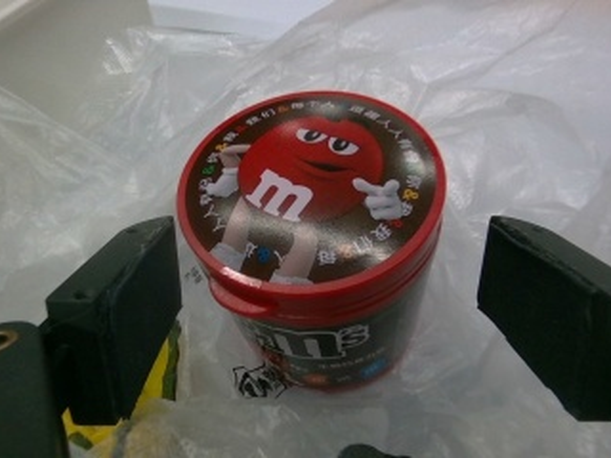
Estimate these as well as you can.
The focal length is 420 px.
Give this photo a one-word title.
Candy
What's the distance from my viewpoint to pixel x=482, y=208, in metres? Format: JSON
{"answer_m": 0.172}
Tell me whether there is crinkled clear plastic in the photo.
Yes, there is.
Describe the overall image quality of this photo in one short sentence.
The image is a little soft and grainy, but the main object is clear enough to make out.
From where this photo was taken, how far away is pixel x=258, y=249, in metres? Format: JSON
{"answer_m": 0.088}
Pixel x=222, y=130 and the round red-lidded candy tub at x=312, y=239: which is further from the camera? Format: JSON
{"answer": "pixel x=222, y=130"}
